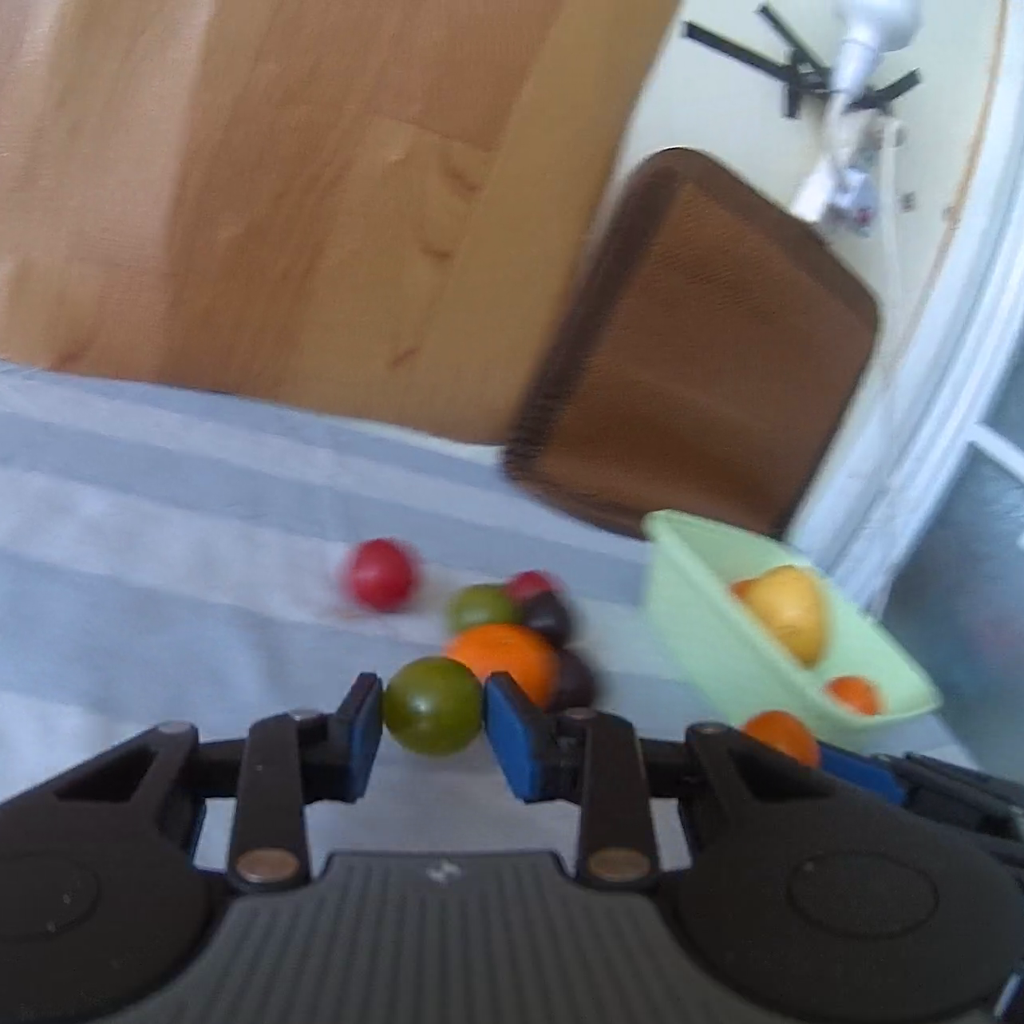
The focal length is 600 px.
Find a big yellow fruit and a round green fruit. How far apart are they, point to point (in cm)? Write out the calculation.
Big yellow fruit: pixel (788, 603), depth ≈ 29.2 cm
Round green fruit: pixel (429, 697), depth ≈ 14.4 cm
Offset across the image ≈ 19.7 cm
Depth offset = 29.2 − 14.4 = 14.8 cm
Straight-line distance = √(offset across the image² + depth offset²) = √(19.7² + 14.8²) = 24.6 cm
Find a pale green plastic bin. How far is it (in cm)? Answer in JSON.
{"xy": [727, 654], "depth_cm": 25.5}
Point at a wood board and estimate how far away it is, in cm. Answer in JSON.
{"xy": [341, 207], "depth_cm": 35.2}
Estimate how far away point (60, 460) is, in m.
0.244
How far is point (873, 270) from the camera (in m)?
0.456
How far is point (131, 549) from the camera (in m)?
0.213
